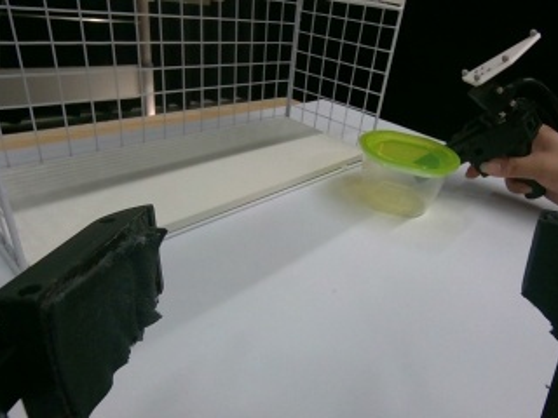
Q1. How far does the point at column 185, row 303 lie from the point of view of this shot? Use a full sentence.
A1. Relative to the camera, the point at column 185, row 303 sits at a depth of 25.5 centimetres.

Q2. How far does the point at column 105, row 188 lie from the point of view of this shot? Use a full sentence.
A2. Relative to the camera, the point at column 105, row 188 sits at a depth of 34.1 centimetres.

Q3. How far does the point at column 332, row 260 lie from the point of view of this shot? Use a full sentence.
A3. Relative to the camera, the point at column 332, row 260 sits at a depth of 31.1 centimetres.

